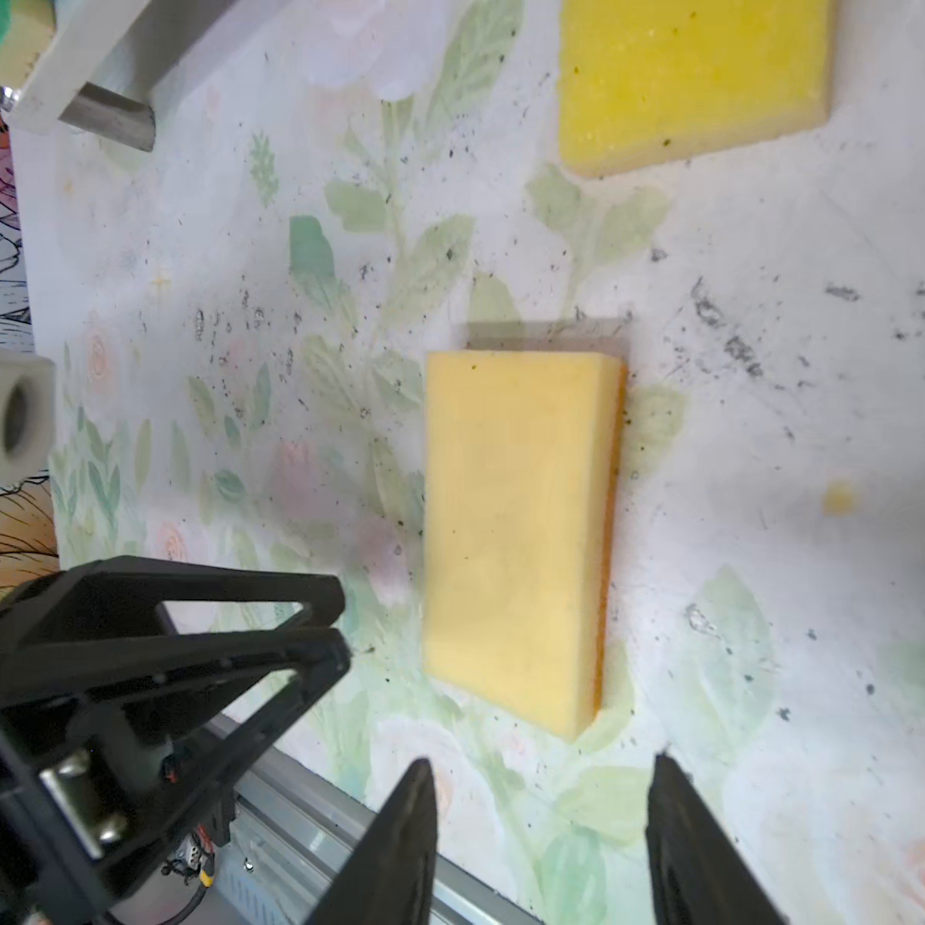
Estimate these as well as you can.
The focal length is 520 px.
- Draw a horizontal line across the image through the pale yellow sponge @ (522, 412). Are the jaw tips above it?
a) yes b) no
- b
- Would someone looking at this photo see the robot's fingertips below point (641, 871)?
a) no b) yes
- a
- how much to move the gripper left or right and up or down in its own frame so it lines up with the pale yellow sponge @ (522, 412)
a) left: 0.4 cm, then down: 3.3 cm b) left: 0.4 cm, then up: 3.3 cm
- b
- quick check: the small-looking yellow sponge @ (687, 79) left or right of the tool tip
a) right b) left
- a
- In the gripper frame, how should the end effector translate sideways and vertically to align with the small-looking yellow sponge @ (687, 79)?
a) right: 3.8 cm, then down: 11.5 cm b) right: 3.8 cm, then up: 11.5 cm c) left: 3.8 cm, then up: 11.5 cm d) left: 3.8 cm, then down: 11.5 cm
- b
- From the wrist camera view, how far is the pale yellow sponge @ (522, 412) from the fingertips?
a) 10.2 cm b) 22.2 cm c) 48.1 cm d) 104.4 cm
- a
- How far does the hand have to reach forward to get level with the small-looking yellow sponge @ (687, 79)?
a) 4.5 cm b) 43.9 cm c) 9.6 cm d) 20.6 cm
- c
